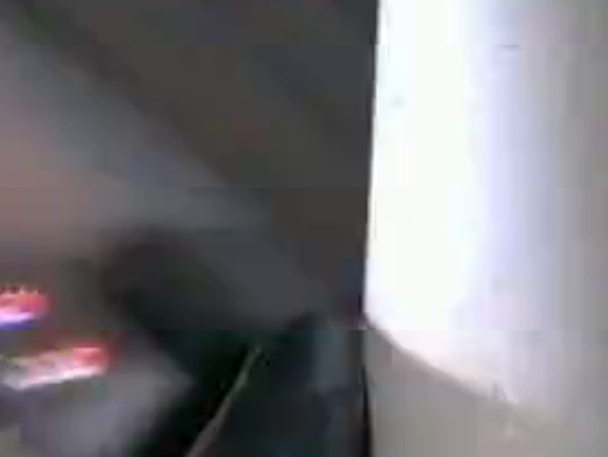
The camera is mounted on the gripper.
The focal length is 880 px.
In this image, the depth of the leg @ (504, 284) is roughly 3.5 inches.
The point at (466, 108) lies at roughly 3.9 inches from the camera.
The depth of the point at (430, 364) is 3.5 inches.
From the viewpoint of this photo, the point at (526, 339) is 3.3 inches away.
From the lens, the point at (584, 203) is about 3.6 inches away.
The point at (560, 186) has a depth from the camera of 3.6 inches.
